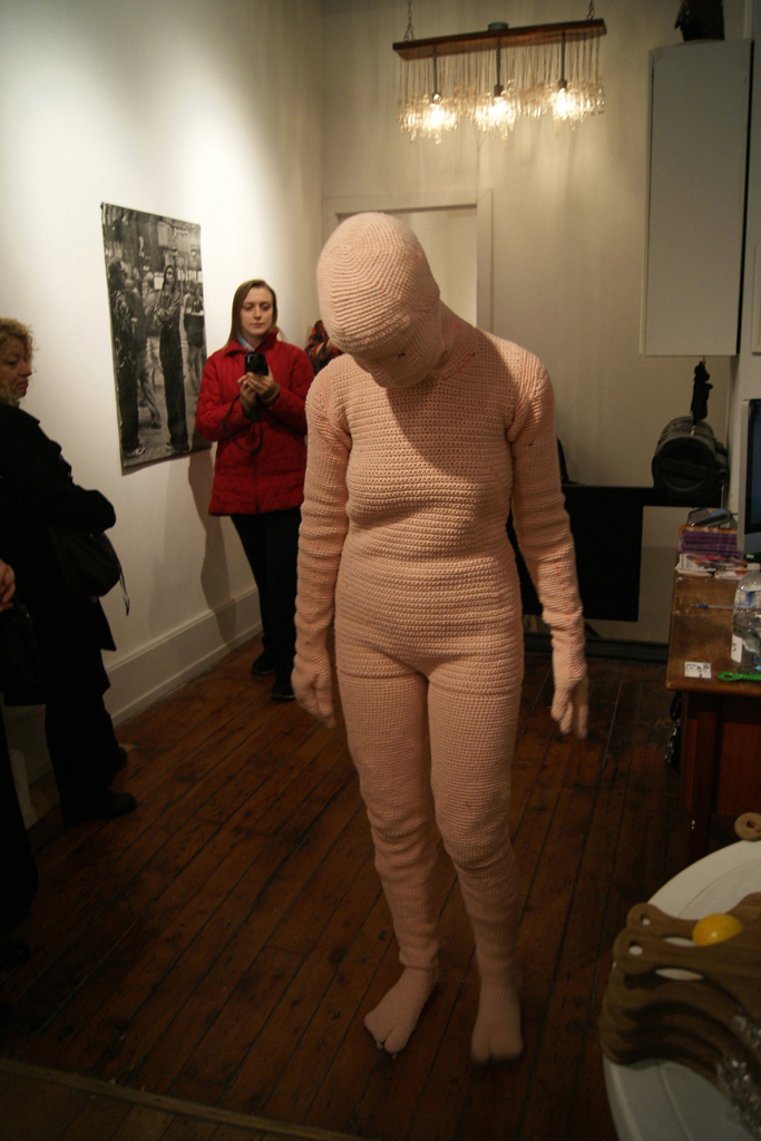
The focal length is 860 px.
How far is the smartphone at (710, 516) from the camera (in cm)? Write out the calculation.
Edges: (687, 517), (733, 517)
Actual size across the view: about 13.1 cm
Size in pixels = 733 - 687 = 46 px
Distance = focal length * actual size / size in pixels = 860 * 13.1 / 46 = 244.9 cm
